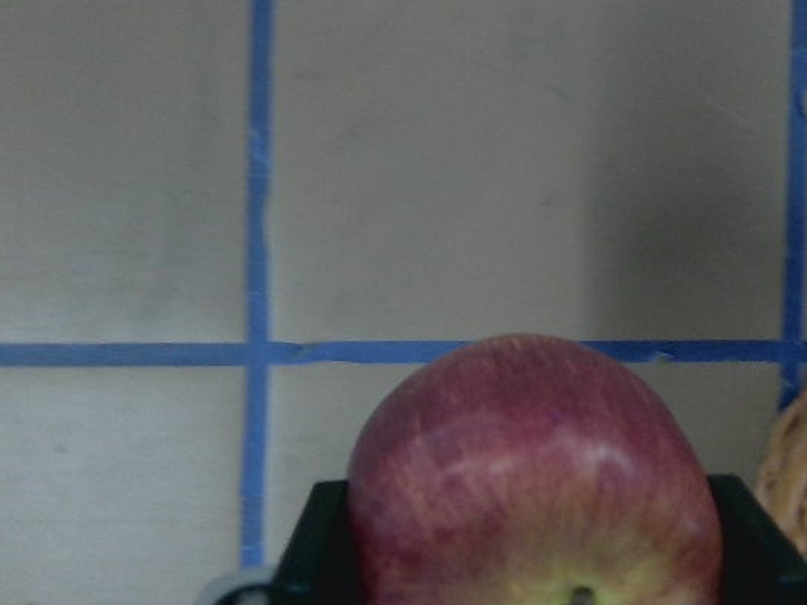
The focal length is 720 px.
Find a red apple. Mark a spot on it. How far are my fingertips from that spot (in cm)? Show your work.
Where the fingertips would meet: pixel (523, 506), depth ~ 16.0 cm
Red apple: pixel (526, 486), depth ~ 12.7 cm
Ahead = object depth - fingertip depth = 12.7 - 16.0 = -3.3 cm
Right of the fingertips ~ -0.2 cm
Down from the fingertips ~ -1.5 cm
Total distance = sqrt(ahead**2 + right**2 + down**2) = sqrt((-3.3)**2 + (-0.2)**2 + (-1.5)**2) = 3.6 cm
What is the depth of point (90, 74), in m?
0.301
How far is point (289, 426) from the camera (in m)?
0.311
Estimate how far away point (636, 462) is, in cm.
13.0
